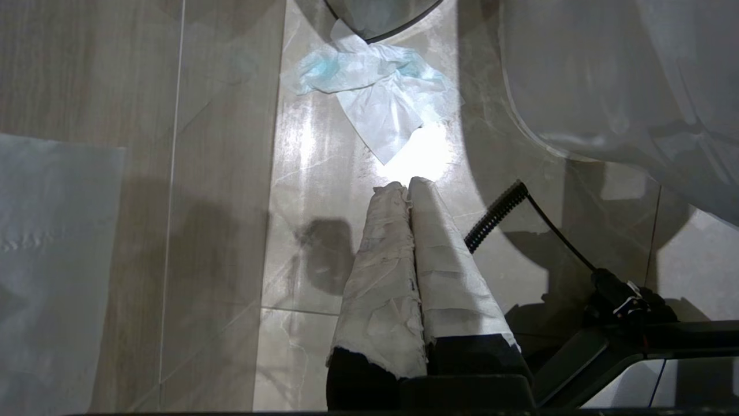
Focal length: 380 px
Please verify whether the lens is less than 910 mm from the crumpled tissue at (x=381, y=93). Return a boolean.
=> true
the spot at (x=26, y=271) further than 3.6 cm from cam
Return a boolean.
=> true
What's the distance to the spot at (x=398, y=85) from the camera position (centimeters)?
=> 58.0 cm
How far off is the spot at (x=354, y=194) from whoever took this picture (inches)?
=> 23.4 in
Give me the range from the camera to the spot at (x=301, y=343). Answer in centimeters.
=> 60.5 cm
